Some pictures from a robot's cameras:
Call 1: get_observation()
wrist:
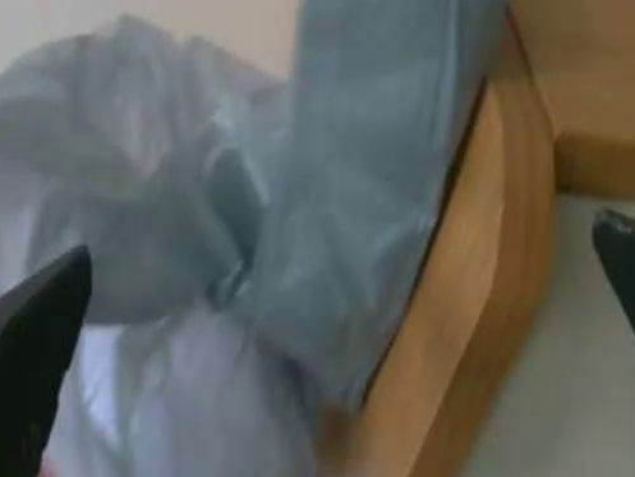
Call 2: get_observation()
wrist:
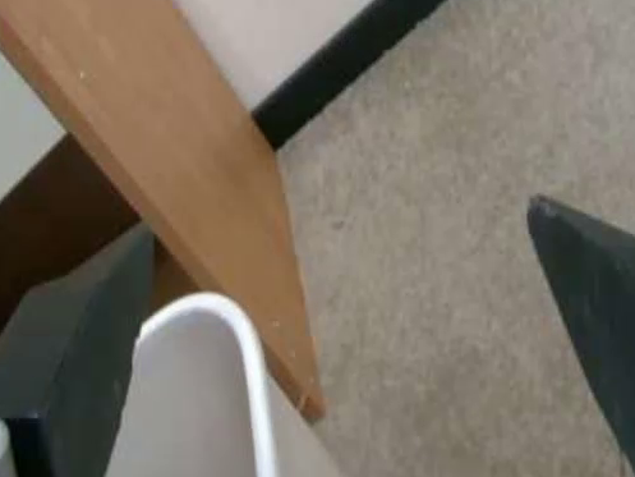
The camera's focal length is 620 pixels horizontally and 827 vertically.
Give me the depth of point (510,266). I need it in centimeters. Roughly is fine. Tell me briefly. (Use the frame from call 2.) Point (510,266) sits 51 centimeters from the camera.
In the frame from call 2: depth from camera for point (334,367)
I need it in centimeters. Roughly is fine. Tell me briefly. The depth at point (334,367) is 57 centimeters.
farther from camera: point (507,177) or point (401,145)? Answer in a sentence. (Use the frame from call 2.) Between point (507,177) and point (401,145), the object deeper in the scene is point (401,145).
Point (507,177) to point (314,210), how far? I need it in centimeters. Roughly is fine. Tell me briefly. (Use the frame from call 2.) Between point (507,177) and point (314,210), the distance is 22 centimeters.
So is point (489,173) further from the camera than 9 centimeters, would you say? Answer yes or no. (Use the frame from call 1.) yes
